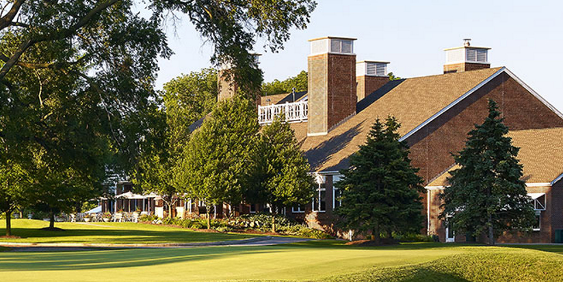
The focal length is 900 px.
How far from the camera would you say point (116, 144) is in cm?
3794

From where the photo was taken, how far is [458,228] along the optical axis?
43.5 meters

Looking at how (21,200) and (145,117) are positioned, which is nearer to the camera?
(145,117)

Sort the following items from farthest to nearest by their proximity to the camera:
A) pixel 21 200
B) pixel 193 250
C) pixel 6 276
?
pixel 21 200
pixel 193 250
pixel 6 276

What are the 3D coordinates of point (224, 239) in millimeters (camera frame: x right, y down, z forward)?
(-3269, 5589, 51177)

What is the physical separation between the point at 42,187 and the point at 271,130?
15927 millimetres

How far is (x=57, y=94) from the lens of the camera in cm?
3934

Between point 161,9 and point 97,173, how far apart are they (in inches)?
341

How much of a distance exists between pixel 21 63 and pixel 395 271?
23876 millimetres

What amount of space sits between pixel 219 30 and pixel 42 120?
874cm

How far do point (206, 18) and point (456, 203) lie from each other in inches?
600

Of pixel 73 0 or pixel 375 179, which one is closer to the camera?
pixel 73 0

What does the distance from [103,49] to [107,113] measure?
271cm

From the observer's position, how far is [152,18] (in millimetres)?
38135

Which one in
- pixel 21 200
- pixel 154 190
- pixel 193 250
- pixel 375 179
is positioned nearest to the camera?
pixel 193 250

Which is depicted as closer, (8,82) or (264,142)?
(8,82)

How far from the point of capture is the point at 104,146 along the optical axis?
39.3 m

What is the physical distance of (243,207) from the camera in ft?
219

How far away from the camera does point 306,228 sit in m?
57.0

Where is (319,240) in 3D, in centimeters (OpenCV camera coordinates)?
(210, 548, 4982)

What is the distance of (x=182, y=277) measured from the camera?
19.7m

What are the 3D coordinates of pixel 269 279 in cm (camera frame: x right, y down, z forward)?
(-25, 299, 1943)

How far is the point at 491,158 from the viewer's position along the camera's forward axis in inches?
1699
